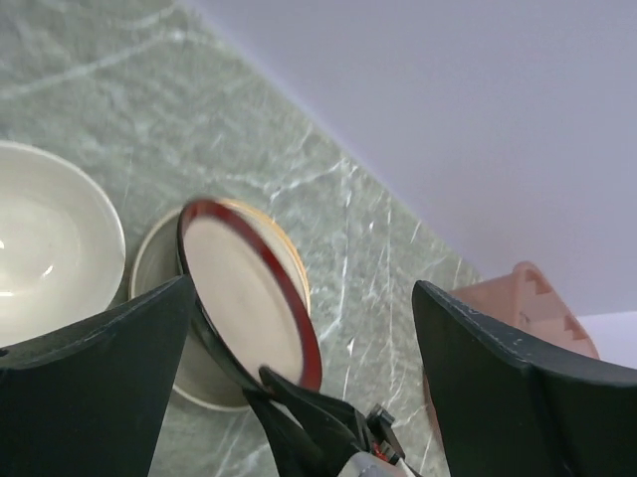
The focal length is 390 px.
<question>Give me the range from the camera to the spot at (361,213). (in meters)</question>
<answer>0.609</answer>
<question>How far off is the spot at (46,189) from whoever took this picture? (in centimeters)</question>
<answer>23.0</answer>
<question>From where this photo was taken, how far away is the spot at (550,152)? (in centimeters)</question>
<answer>55.2</answer>
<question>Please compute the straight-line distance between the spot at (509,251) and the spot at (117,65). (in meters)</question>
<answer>0.722</answer>
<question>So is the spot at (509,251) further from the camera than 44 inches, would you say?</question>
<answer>No</answer>
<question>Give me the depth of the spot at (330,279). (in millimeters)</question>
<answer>523</answer>
